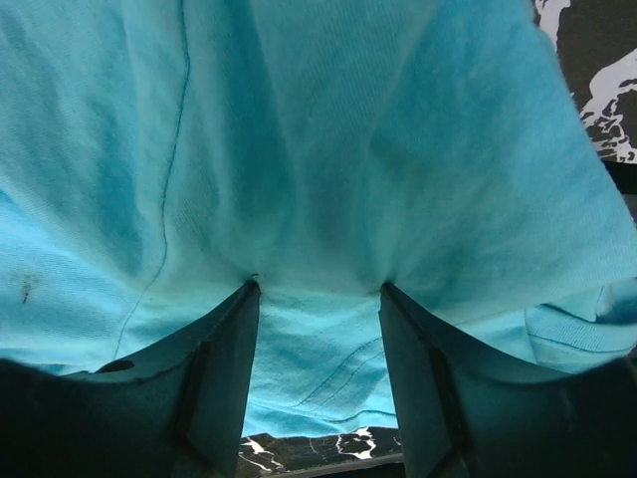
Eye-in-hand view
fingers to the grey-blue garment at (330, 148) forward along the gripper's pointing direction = 11 millimetres
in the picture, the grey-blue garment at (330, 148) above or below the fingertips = above
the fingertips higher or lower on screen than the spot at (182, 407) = higher
